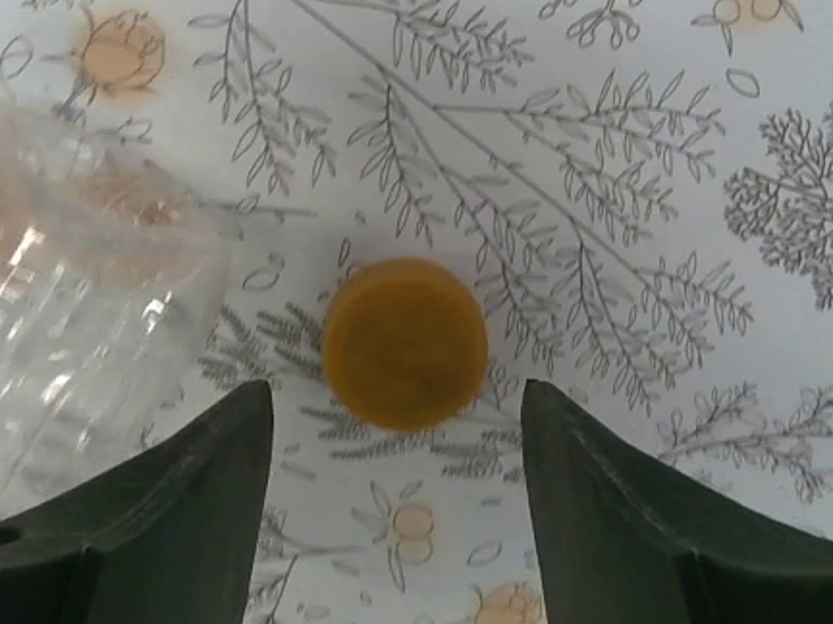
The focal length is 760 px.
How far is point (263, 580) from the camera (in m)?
0.203
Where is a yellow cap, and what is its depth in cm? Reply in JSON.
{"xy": [405, 349], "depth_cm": 17.8}
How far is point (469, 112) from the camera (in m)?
0.176
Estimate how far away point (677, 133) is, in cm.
17.8
